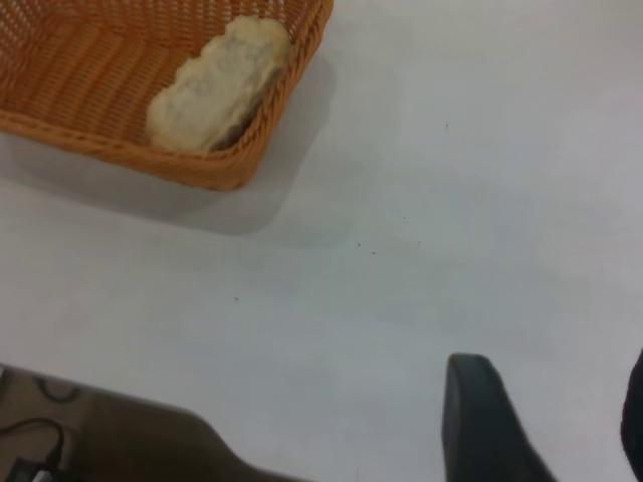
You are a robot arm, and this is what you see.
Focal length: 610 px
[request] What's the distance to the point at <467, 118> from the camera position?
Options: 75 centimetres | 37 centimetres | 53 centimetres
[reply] 53 centimetres
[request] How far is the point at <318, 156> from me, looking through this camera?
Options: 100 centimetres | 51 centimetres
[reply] 51 centimetres
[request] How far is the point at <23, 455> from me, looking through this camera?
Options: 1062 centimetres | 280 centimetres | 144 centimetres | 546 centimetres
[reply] 144 centimetres
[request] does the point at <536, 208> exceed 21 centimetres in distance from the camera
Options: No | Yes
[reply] Yes
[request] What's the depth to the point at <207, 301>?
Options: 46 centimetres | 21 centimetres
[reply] 46 centimetres
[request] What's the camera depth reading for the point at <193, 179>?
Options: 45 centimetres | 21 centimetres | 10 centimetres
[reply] 45 centimetres
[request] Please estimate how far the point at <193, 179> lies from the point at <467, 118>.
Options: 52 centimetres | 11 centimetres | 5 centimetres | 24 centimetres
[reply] 24 centimetres
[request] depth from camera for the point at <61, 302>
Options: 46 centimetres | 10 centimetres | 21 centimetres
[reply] 46 centimetres
